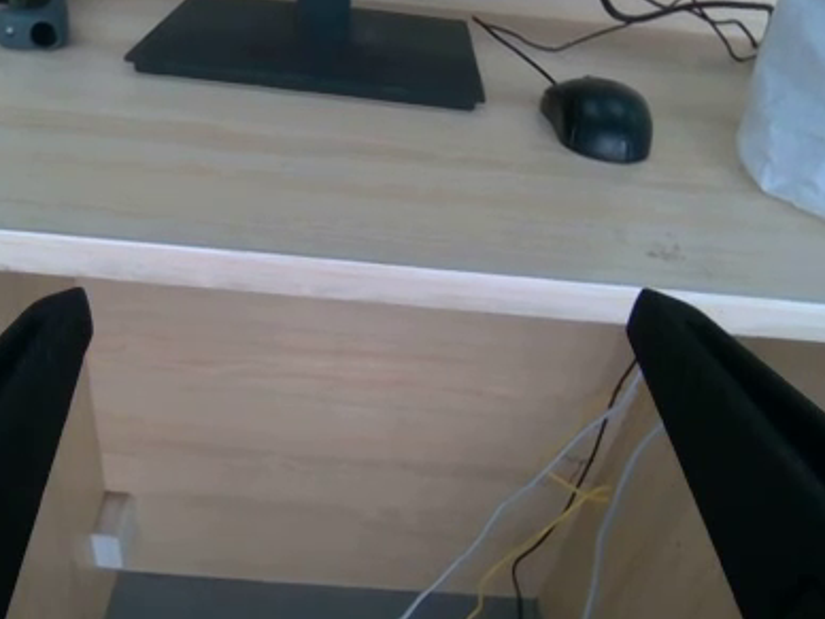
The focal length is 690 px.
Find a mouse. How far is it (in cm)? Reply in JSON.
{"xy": [600, 118], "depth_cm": 36.9}
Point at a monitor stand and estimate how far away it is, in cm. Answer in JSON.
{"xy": [315, 49], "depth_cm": 45.8}
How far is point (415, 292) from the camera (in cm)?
27.4
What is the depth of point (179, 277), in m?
0.274
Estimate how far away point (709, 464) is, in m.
0.106
